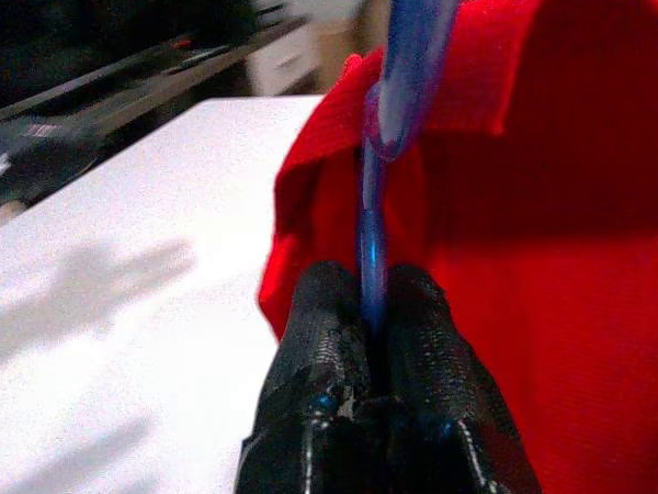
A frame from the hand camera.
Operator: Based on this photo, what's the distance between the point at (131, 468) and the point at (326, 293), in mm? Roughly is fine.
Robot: 250 mm
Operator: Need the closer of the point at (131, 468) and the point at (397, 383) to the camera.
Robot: the point at (397, 383)
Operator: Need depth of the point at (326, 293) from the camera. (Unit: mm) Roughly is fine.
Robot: 77 mm
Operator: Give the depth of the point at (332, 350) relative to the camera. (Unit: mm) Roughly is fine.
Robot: 65 mm
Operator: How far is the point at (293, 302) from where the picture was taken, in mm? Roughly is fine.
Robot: 80 mm
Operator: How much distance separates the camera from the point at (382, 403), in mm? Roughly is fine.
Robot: 62 mm
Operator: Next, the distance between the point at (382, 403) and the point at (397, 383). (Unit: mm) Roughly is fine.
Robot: 4 mm
